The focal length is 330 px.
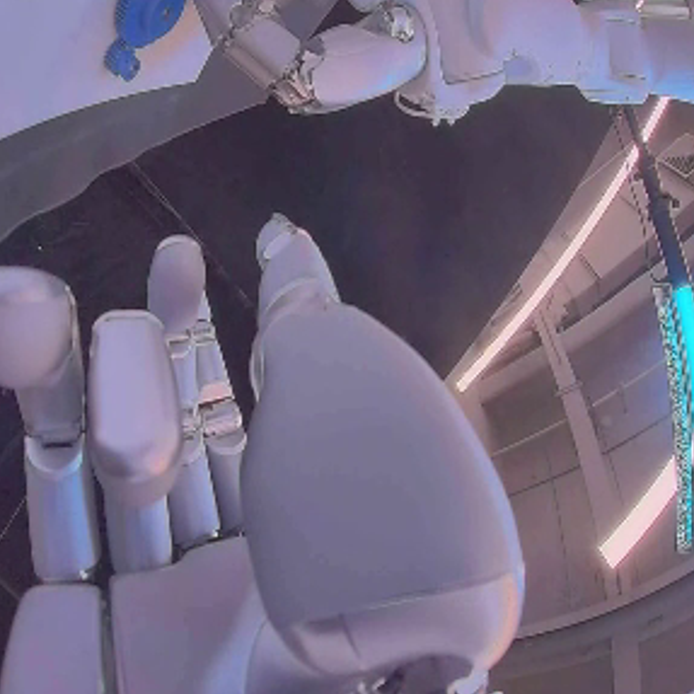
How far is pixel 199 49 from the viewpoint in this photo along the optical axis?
0.27 metres

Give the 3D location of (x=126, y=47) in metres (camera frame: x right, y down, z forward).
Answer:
(-0.144, -0.171, 0.154)

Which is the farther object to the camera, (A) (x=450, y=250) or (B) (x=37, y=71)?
(A) (x=450, y=250)

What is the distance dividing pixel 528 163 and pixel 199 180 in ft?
3.08

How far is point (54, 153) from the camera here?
0.555ft

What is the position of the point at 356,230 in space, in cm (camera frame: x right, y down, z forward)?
(3.2, -25.8, 89.8)

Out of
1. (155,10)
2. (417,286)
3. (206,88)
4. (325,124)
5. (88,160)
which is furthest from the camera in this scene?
(417,286)

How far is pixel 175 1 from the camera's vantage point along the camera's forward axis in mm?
152

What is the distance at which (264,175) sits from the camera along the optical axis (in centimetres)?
80.4

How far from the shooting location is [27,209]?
0.17 meters

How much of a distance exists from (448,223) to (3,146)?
96.4 centimetres

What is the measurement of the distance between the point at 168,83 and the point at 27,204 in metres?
0.17

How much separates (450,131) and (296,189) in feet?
1.44

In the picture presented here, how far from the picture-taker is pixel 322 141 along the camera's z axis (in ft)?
2.54

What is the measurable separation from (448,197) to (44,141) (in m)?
0.91

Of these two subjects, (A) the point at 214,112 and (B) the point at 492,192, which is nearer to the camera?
(A) the point at 214,112

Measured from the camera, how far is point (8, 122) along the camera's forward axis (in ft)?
0.34

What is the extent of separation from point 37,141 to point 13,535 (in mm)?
650

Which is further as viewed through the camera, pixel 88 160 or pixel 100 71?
pixel 88 160

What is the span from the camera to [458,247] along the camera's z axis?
952 millimetres

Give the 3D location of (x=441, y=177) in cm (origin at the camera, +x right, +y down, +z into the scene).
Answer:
(26.9, -36.4, 84.5)

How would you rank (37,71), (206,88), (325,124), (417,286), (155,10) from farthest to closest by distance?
(417,286)
(325,124)
(206,88)
(155,10)
(37,71)

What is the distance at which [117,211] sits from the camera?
0.70 m
